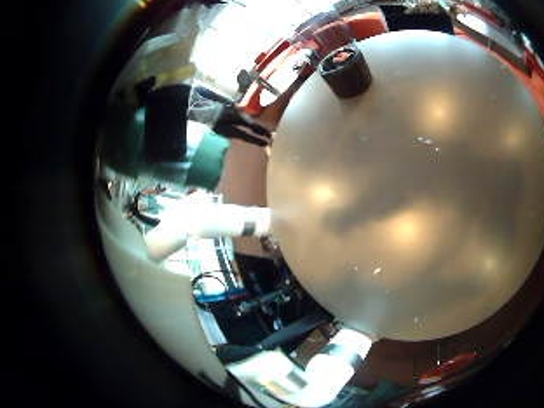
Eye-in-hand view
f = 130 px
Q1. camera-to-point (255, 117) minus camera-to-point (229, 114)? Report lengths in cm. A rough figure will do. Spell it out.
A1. one hundred eleven centimetres

